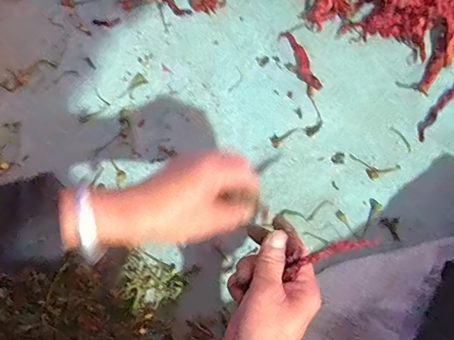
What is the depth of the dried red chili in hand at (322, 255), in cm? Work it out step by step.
Opposite edges: (282, 279), (375, 239)
Physical size: about 8.1 cm
Size in the image = sqrt((375 - 282)^2 + (279 - 239)^2) = 101 px
Focal length: about 400 px
Distance from the camera = focal length * physical size / size in the image = 400 * 8.1 / 101 = 32.1 cm
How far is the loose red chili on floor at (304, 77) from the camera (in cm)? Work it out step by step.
Opposite edges: (288, 31), (315, 135)
Physical size: about 13.3 cm
Size in the image = sqrt((315 - 288)^2 + (135 - 31)^2) = 107 px
Distance from the camera = focal length * physical size / size in the image = 400 * 13.3 / 107 = 49.7 cm
